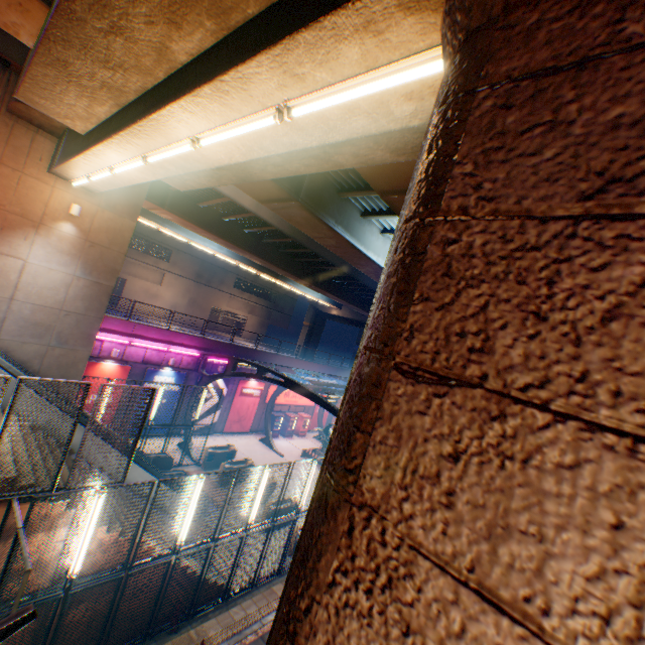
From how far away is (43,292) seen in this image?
12.6 m

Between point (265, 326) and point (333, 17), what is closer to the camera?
point (333, 17)

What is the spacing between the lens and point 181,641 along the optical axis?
940 cm

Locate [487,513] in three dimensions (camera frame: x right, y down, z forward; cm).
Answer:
(34, 39, 66)

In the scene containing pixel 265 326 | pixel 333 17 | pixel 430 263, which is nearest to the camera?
pixel 430 263

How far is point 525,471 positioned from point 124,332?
71.6 ft

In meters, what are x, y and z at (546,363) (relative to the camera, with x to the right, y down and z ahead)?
(0.46, 0.08, 0.66)

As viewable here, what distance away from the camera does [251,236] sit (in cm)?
2298

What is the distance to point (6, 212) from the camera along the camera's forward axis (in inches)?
449

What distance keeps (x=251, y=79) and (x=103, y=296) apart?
13.4 meters

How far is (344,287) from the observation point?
31.9 metres

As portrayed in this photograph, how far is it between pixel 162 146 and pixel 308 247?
16157mm

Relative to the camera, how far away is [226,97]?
4.47 meters

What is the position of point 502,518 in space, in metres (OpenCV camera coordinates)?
(0.36, 0.39, 0.65)

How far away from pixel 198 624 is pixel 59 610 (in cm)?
434

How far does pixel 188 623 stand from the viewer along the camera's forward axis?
32.8 feet

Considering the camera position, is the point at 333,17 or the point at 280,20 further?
the point at 280,20

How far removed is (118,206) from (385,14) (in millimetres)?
14629

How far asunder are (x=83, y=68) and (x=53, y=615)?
448 inches

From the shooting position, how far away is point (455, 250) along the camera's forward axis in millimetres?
835

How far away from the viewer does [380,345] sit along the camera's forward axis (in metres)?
0.92

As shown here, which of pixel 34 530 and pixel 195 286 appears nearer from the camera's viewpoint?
pixel 34 530

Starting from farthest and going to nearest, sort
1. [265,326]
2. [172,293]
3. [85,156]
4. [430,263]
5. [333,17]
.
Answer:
[265,326]
[172,293]
[85,156]
[333,17]
[430,263]
